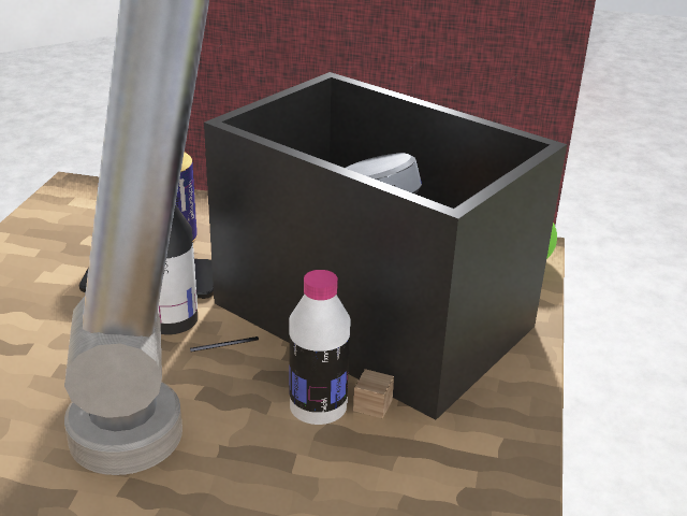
The range from the camera to the block near (374, 393) is 82.8 centimeters.
Looking at the surface at (249, 306) and the bottle near (319, 352), what sits nearer the lens is the bottle near (319, 352).
The distance between the lens and the surface at (6, 440) is 80.1 centimeters.
From the lens, the surface at (377, 192) is about 77.2 centimeters away.
The distance from the camera to the surface at (486, 153) exceeds that to the surface at (245, 463) by 12.6 centimeters.
